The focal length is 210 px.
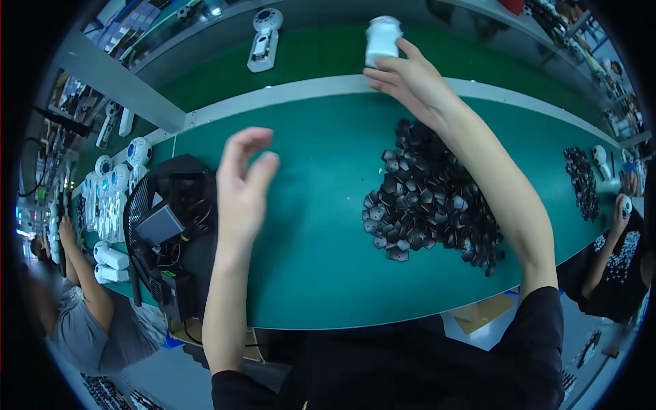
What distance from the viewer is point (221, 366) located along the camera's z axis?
20.3cm

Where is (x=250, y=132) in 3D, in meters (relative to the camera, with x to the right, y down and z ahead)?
(-0.089, -0.075, 0.184)

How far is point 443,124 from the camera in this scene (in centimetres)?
19.0

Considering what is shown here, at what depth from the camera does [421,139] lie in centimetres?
27.1

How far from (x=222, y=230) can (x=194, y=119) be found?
0.271 metres

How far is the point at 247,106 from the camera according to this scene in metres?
0.299

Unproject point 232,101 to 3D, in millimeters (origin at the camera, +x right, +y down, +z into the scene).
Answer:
(-195, -191, 305)

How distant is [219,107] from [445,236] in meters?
0.428

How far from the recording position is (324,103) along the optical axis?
294mm

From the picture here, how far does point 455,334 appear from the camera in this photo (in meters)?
0.646

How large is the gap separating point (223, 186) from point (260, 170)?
42 millimetres

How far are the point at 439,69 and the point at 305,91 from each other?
25.5 cm

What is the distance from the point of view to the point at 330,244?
0.910 feet

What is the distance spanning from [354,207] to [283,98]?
21.0cm

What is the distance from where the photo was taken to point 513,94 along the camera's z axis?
0.965 feet

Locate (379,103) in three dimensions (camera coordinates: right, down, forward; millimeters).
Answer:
(59, -162, 291)

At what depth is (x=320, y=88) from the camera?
297 mm

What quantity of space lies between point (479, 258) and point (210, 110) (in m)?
0.524
